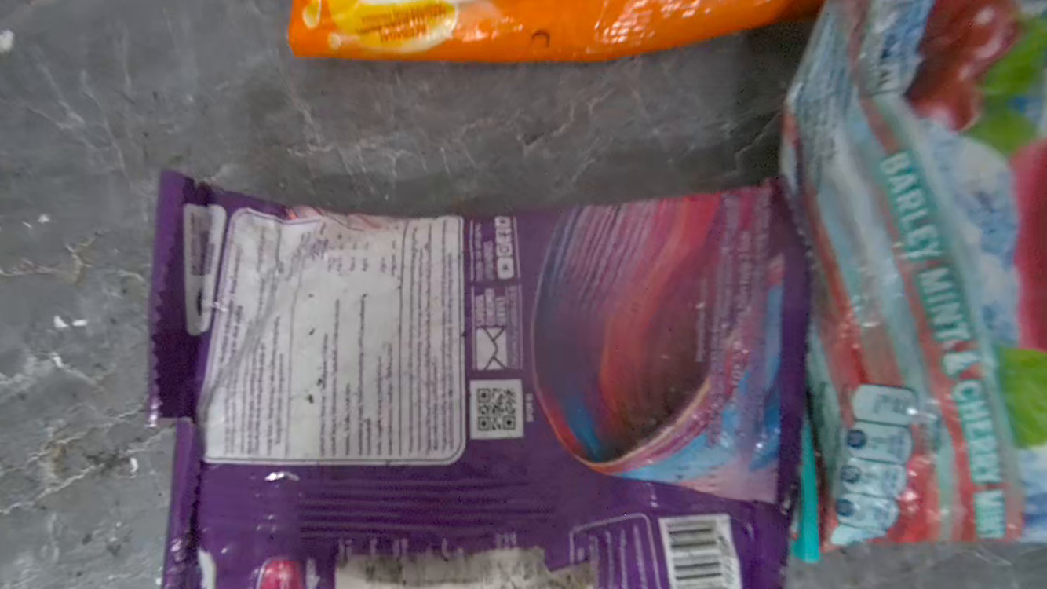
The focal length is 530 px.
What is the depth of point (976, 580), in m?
0.152
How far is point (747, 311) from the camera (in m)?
0.120
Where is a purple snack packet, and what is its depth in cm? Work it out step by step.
Position in the image: (485, 452)
Opposite edges: (174, 459), (795, 470)
Span in the image = √((795 - 174)² + (470 - 459)²) = 621 px
True span ≈ 14.2 cm
Depth = focal length · true span / span in the image = 530 · 14.2 / 621 = 12.1 cm
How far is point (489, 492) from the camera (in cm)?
11.6
